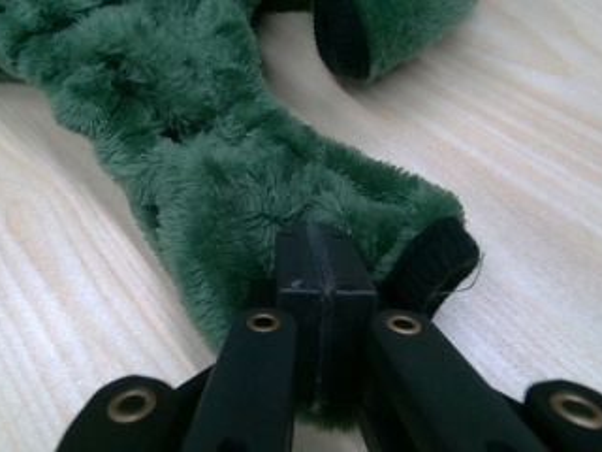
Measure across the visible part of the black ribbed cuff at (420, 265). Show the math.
Actual size: about 1.3 cm
Endpoints: (405, 250), (450, 293)
Apparent size = sqrt((450 - 405)^2 + (293 - 250)^2) = 62 px
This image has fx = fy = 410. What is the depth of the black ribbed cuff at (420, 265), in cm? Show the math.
Distance from the camera = focal length * actual size / apparent size = 410 * 1.3 / 62 = 8.6 cm
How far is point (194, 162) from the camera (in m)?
0.097
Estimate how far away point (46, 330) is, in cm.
11.6
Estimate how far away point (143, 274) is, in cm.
12.0
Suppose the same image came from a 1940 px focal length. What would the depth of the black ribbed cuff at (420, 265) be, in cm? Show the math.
Distance from the camera = focal length * actual size / apparent size = 1940 * 1.3 / 62 = 40.7 cm
